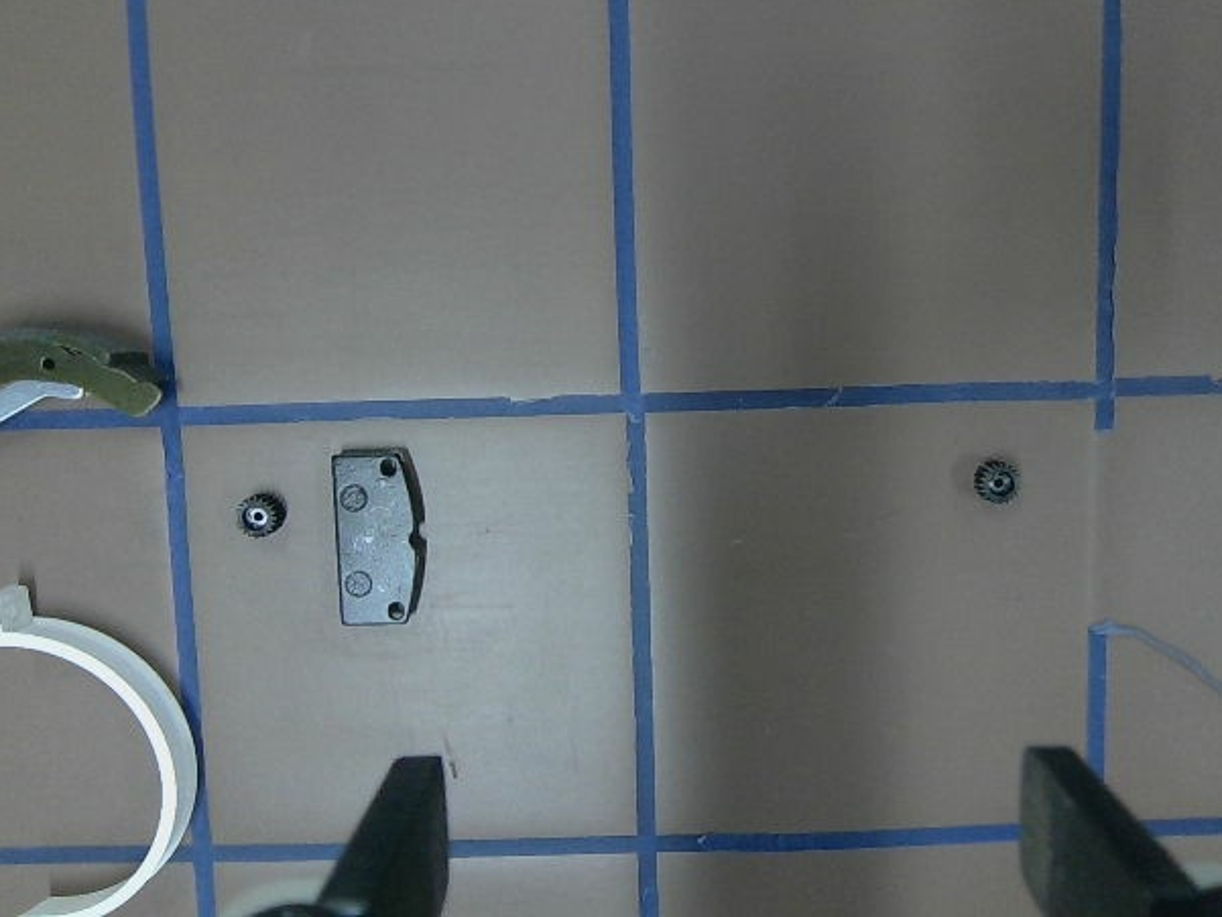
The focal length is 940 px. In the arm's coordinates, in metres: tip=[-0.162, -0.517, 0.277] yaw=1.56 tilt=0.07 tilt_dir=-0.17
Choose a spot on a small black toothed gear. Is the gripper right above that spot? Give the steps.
Small black toothed gear: at (263, 511)
Spot straight below the gripper: (687, 454)
Error right in the image ≈ -0.196 m
Error up in the image ≈ -0.024 m
Image right, in the arm's axes = (cos(yaw), sin(yaw)) = (cos(1.56), sin(1.56)) = (0.011, 1.000)
Image up, in the arm's axes = (-sin(yaw), cos(yaw)) = (-1.000, 0.011)
Move = error right × image right + error up × image up = -0.196 × (0.011, 1.000) + (-0.024) × (-1.000, 0.011) = (0.022, -0.196) m
New position = tip + move = (-0.162, -0.517) + (0.022, -0.196) = (-0.140, -0.713) m
Length of the move = √(0.022² + (-0.196)²) = 0.197 m
Lined up (within 0.02 m)? 0.197 ≥ 0.02, so no
